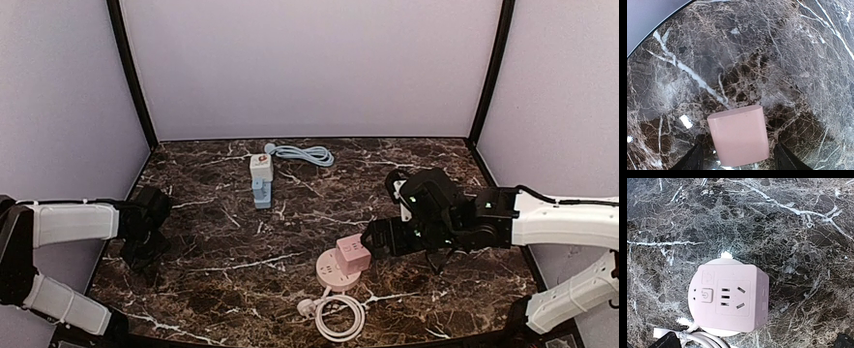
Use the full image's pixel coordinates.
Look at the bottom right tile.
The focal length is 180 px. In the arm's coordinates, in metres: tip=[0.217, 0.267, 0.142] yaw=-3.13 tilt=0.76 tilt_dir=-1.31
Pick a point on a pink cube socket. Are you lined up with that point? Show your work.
Pink cube socket: pixel (731, 298)
Where the gripper would land if lowered vertically: (782, 323)
Offset right in the image ≈ -0.034 m
Offset up in the image ≈ 0.029 m
Image right, in the arm's axes = (cos(yaw), sin(yaw)) = (cos(-3.13), sin(-3.13)) = (-1.000, -0.012)
Image up, in the arm's axes = (-sin(yaw), cos(yaw)) = (0.012, -1.000)
Move = offset right × image right + offset up × image up = -0.034 × (-1.000, -0.012) + 0.029 × (0.012, -1.000) = (0.034, -0.029) m
Goal = tip + move = (0.217, 0.267) + (0.034, -0.029) = (0.251, 0.238) m
Distance to move = √(0.034² + (-0.029)²) = 0.045 m
Lined up (within 0.02 m)? 0.045 ≥ 0.02, so no
